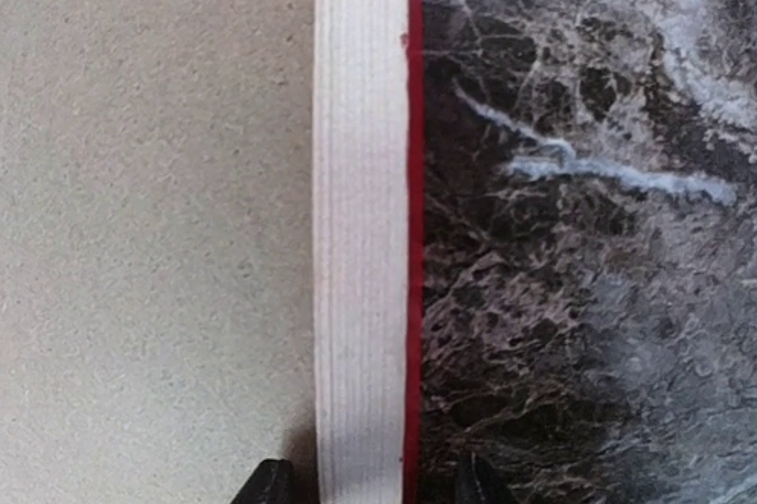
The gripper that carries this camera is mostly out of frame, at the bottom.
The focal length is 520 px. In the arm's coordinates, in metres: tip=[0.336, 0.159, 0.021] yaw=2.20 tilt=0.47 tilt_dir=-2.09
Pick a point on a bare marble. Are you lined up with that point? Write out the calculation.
Bare marble: pixel (648, 315)
Where the gripper would land: (378, 470)
Offset right in the image ≈ 0.053 m
Offset up in the image ≈ 0.032 m
Image right, in the arm's axes = (cos(yaw), sin(yaw)) = (cos(2.20), sin(2.20)) = (-0.589, 0.808)
Image up, in the arm's axes = (-sin(yaw), cos(yaw)) = (-0.808, -0.589)
Move = offset right × image right + offset up × image up = 0.053 × (-0.589, 0.808) + 0.032 × (-0.808, -0.589) = (-0.057, 0.024) m
New position = tip + move = (0.336, 0.159) + (-0.057, 0.024) = (0.279, 0.183) m
Distance to move = √((-0.057)² + 0.024²) = 0.062 m
Lined up (within 0.02 m)? 0.062 ≥ 0.02, so no
